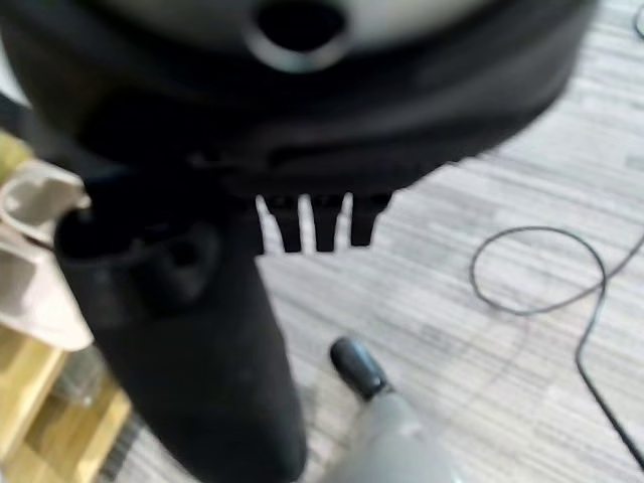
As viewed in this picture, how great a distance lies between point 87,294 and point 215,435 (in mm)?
55

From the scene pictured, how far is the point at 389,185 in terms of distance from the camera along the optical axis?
69mm

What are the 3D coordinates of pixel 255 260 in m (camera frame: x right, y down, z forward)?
(-0.018, 0.003, 0.085)

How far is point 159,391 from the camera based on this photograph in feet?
0.258

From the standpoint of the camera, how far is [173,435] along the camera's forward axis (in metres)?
0.087

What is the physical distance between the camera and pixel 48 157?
61mm

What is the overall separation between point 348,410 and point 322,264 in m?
0.268

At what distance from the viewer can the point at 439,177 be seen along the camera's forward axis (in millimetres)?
607

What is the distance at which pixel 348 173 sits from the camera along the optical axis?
0.062 meters

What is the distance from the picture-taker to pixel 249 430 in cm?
9.2

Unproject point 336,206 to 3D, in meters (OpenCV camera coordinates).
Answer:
(0.005, -0.014, 0.096)

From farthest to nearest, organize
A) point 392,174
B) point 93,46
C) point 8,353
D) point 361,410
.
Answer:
point 361,410 → point 8,353 → point 392,174 → point 93,46

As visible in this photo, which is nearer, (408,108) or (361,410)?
(408,108)

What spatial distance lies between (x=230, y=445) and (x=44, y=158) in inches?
3.51

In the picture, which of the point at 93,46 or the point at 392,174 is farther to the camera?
the point at 392,174

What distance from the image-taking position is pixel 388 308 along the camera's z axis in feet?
1.828

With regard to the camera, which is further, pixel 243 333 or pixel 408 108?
pixel 243 333

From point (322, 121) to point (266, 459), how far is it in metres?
0.106

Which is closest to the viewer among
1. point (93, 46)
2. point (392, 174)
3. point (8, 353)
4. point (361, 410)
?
point (93, 46)

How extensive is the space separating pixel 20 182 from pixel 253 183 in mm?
430

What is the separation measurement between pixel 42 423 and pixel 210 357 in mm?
681

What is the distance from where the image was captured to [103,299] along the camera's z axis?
0.063 meters

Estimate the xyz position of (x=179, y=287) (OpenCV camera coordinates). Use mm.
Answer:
(-31, 8, 67)
